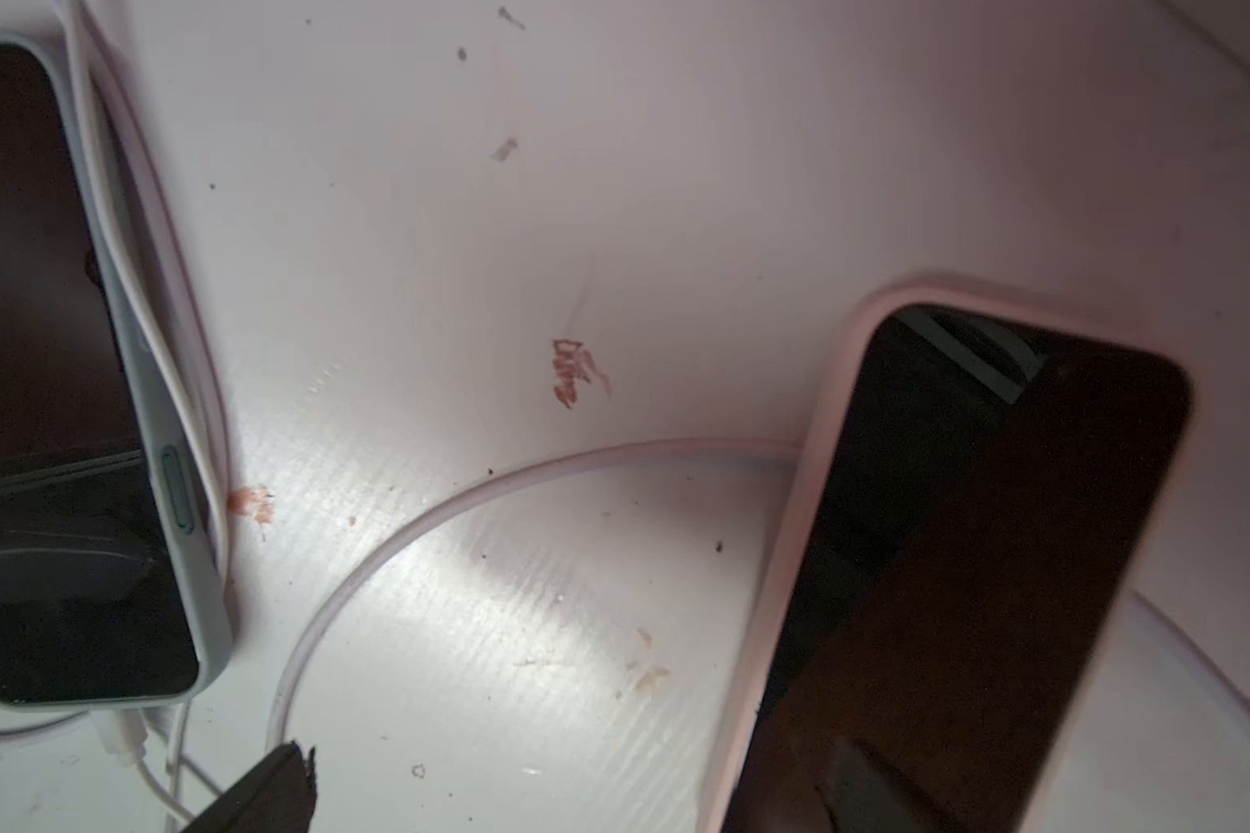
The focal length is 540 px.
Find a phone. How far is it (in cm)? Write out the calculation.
Location: (997, 433)
Opposite edges: (771, 556), (1084, 678)
Size in pixels = √((1084 − 771)² + (678 − 556)²) = 336 px
Actual size ≈ 8.1 cm
Distance = focal length × actual size ÷ size in pixels = 540 × 8.1 ÷ 336 = 13.0 cm
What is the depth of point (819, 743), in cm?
13.7
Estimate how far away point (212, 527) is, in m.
0.145
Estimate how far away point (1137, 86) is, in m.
0.116
